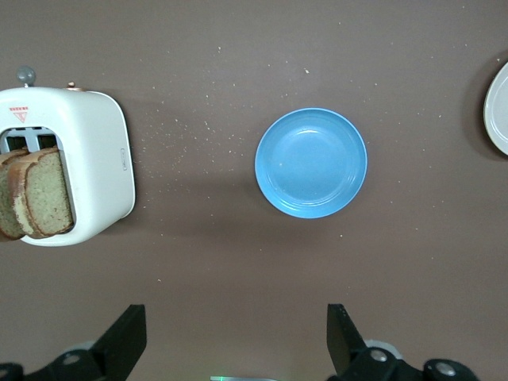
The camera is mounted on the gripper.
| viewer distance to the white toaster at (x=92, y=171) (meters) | 0.43 |
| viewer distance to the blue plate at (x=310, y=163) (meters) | 0.56 |
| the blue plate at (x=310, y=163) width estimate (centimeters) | 20 |
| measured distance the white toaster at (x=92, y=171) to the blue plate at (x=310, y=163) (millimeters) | 356 |
